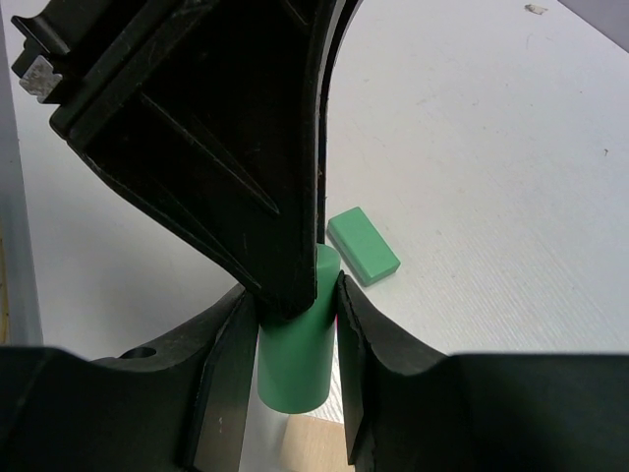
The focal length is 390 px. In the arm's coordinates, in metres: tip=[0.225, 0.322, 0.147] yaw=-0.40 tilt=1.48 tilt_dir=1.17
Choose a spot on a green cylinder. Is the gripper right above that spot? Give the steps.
Green cylinder: pixel (296, 348)
Going straight down, the gripper lands at: (298, 284)
Offset right in the image ≈ 0.000 m
Offset up in the image ≈ -0.026 m
Image right, in the arm's axes = (cos(yaw), sin(yaw)) = (cos(-0.40), sin(-0.40)) = (0.921, -0.389)
Image up, in the arm's axes = (-sin(yaw), cos(yaw)) = (0.389, 0.921)
Move = offset right * image right + offset up * image up = 0.000 * (0.921, -0.389) + (-0.026) * (0.389, 0.921) = (-0.010, -0.024) m
Target = tip + move = (0.225, 0.322) + (-0.010, -0.024) = (0.215, 0.298) m
Length of the move = sqrt((-0.010)^2 + (-0.024)^2) = 0.026 m
Lined up (within 0.02 m)? 0.026 >= 0.02, so no
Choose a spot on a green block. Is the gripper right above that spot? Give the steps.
Green block: pixel (368, 255)
Going straight down, the gripper lands at: (298, 284)
Offset right in the image ≈ 0.056 m
Offset up in the image ≈ 0.086 m
Image right, in the arm's axes = (cos(yaw), sin(yaw)) = (cos(-0.40), sin(-0.40)) = (0.921, -0.389)
Image up, in the arm's axes = (-sin(yaw), cos(yaw)) = (0.389, 0.921)
Move = offset right * image right + offset up * image up = 0.056 * (0.921, -0.389) + 0.086 * (0.389, 0.921) = (0.085, 0.057) m
Target = tip + move = (0.225, 0.322) + (0.085, 0.057) = (0.310, 0.379) m
Length of the move = sqrt(0.085^2 + 0.057^2) = 0.102 m
Lined up (within 0.02 m)? 0.102 >= 0.02, so no
